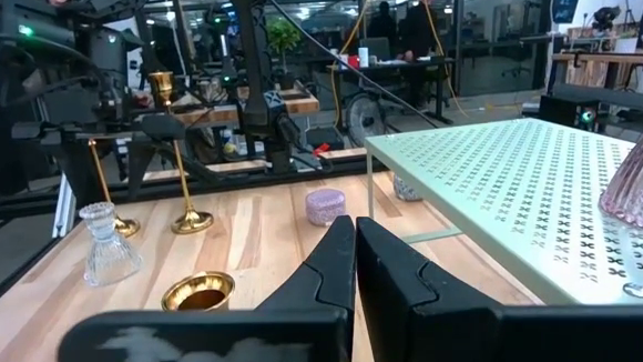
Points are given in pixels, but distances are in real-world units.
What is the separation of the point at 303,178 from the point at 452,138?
371 millimetres

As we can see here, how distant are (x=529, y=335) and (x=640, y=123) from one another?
12.514 feet

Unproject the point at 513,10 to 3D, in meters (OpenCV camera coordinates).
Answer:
(2.370, -2.094, 4.324)

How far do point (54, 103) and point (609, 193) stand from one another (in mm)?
546

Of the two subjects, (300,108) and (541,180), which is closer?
(541,180)

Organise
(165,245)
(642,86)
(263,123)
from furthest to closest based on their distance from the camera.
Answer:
(642,86), (263,123), (165,245)

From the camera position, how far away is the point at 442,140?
15.70 inches

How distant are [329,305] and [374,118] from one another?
3578 mm

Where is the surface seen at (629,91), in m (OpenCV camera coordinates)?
(2.414, -0.699, 2.748)

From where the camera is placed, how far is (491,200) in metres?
0.248

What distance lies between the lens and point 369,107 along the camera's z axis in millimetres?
3534

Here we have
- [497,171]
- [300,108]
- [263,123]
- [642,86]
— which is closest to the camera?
[497,171]

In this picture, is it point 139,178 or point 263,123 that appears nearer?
point 139,178

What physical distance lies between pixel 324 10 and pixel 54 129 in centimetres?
416.2

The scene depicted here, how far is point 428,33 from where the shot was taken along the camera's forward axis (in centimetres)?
428.6

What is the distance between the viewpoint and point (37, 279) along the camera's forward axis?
0.472 meters

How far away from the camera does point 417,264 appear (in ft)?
0.245

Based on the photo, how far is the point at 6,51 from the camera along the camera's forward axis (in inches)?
14.78

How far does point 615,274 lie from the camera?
16.4 cm

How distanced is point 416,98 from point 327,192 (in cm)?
421.5

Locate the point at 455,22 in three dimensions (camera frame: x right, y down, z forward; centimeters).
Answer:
(165.3, -195.1, 436.8)

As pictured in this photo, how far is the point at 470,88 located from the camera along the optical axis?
4.690 metres

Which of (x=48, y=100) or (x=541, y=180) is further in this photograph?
(x=48, y=100)
